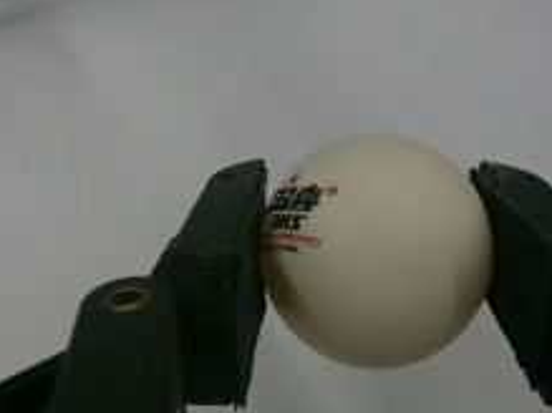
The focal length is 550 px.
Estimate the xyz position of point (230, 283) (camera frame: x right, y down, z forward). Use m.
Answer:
(-0.006, 0.010, 0.072)

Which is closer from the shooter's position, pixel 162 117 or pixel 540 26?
pixel 162 117

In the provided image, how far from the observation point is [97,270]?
179mm

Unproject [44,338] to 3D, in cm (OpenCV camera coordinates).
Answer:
(-6.7, 3.9, 17.0)

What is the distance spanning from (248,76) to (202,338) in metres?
0.155

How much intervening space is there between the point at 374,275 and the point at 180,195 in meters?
0.126

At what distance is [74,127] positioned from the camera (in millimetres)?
201

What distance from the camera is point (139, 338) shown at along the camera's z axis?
0.063 meters

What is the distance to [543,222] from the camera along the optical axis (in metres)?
0.073

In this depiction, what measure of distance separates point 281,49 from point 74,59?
0.079 metres

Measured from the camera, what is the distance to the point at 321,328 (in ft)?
0.262

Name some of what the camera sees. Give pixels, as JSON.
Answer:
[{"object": "white table tennis ball", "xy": [374, 250]}]

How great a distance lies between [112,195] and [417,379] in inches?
4.54

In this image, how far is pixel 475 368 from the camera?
169mm

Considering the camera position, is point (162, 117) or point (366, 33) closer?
point (162, 117)

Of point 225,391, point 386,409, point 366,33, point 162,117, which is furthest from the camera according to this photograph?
point 366,33

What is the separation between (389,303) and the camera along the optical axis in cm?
7.5

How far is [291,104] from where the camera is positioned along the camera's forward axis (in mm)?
208
